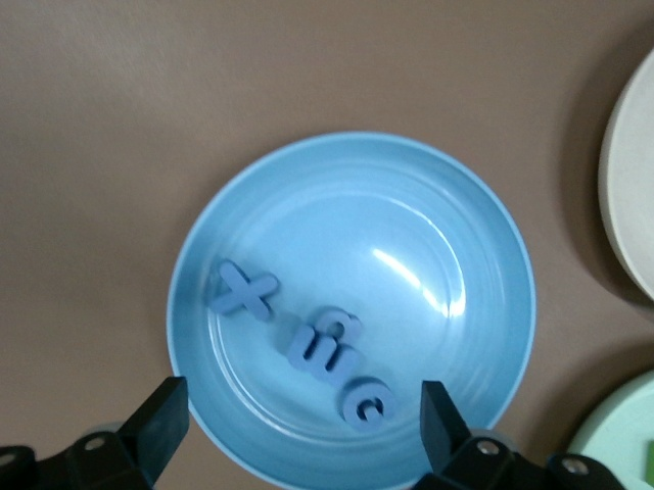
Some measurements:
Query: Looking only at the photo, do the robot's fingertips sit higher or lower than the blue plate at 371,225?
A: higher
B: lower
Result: B: lower
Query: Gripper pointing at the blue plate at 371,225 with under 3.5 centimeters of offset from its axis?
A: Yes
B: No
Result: B: No
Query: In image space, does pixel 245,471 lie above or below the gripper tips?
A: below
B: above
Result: A: below
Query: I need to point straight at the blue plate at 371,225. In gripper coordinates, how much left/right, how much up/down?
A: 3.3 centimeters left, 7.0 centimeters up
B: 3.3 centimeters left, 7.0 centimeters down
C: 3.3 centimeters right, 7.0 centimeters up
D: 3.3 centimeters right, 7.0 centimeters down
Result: C: 3.3 centimeters right, 7.0 centimeters up
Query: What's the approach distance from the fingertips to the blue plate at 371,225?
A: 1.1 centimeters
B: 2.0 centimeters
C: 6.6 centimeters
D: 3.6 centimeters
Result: C: 6.6 centimeters
